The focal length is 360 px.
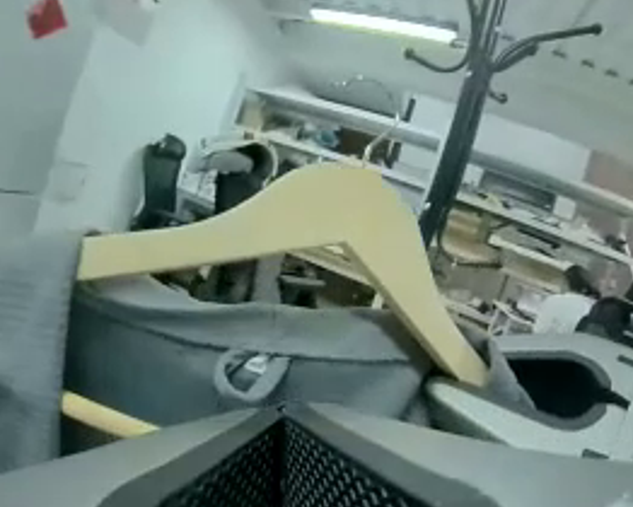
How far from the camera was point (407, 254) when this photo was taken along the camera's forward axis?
161 millimetres

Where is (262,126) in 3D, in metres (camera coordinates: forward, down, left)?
(3.369, -1.232, 0.515)

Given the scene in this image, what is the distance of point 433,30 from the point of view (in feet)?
7.612

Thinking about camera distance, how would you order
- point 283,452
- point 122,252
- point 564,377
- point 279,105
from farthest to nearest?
1. point 279,105
2. point 564,377
3. point 122,252
4. point 283,452

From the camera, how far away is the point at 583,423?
0.483ft

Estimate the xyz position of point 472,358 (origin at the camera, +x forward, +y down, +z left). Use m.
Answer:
(0.179, 0.053, -0.078)

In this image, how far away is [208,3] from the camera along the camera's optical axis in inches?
87.42

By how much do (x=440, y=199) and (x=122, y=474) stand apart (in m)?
0.605

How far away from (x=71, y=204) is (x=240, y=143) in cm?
115.6

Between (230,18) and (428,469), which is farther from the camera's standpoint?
(230,18)

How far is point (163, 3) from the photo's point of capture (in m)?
1.809

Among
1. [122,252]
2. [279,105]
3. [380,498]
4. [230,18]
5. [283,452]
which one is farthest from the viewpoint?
[279,105]

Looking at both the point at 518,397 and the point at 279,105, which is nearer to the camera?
the point at 518,397

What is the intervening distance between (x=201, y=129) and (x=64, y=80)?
5.518 feet

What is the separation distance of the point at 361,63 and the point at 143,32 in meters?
2.649

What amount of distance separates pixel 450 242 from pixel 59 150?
271.8 cm

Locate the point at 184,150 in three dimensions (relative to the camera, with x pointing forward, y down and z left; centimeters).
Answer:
(250.0, -75.2, 96.6)

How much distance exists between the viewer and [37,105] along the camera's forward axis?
109.0 cm

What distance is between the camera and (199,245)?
0.483 ft

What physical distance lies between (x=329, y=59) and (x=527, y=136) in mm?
2301

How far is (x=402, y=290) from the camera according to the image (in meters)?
0.162

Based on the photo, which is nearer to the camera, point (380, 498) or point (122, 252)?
point (380, 498)

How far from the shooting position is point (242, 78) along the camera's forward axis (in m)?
3.136
